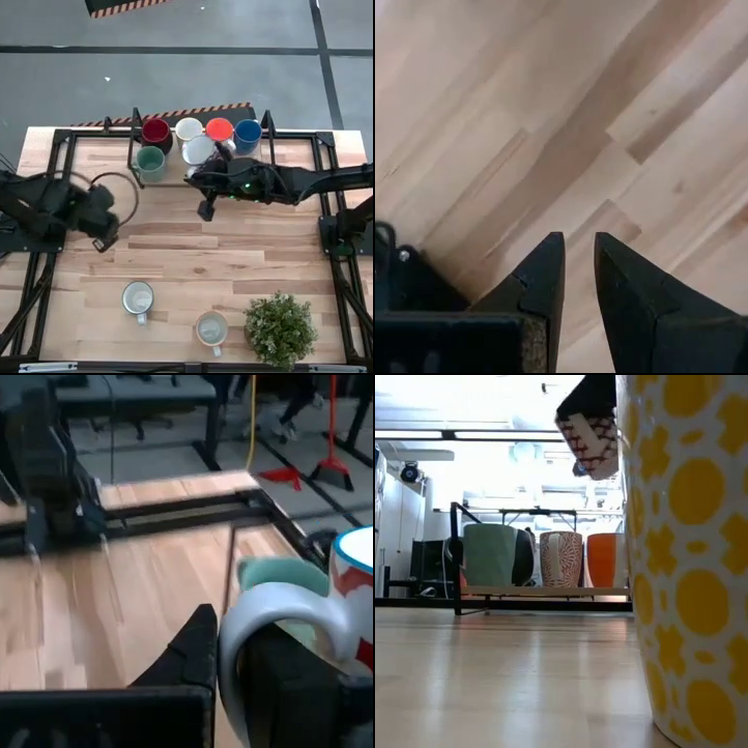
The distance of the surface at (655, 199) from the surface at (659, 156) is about 38 mm.
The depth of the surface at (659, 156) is 294 mm.
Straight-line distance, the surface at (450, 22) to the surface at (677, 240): 281 mm.
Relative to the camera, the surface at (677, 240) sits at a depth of 300 mm.
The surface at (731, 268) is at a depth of 299 mm.
